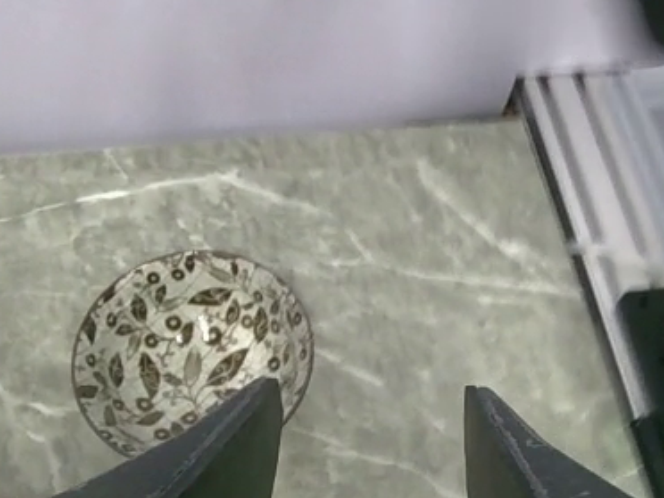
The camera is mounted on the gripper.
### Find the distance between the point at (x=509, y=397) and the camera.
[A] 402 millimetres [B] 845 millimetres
A

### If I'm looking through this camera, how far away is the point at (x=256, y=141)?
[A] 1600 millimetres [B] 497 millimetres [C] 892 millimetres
B

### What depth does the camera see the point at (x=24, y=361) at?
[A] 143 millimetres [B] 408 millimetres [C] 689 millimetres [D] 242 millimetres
B

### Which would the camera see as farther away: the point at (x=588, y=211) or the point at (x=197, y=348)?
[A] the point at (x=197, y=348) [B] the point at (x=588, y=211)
B

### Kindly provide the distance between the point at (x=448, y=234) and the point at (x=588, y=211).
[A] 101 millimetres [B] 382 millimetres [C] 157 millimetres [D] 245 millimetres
A

